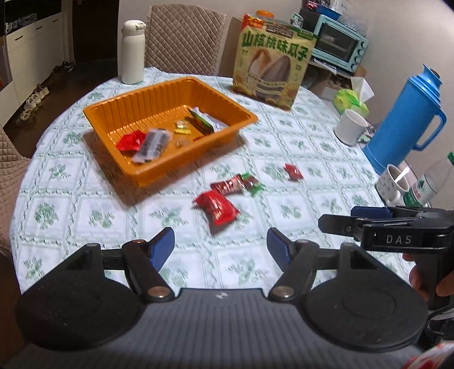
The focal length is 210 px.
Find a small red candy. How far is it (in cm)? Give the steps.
Position in the image: (294, 172)
Endpoints: (288, 163), (298, 180)
Apparent size = √((298 − 288)² + (180 − 163)²) = 20 px
Actual size ≈ 3.9 cm
Distance from the camera = focal length × actual size ÷ apparent size = 210 × 3.9 ÷ 20 = 41.0 cm
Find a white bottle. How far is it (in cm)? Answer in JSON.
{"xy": [132, 52], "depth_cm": 45.3}
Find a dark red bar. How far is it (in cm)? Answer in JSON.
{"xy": [228, 185], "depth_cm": 33.2}
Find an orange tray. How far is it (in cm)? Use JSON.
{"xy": [136, 170], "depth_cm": 24.9}
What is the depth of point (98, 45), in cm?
209.6
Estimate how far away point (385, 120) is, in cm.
45.6
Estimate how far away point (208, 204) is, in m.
0.292
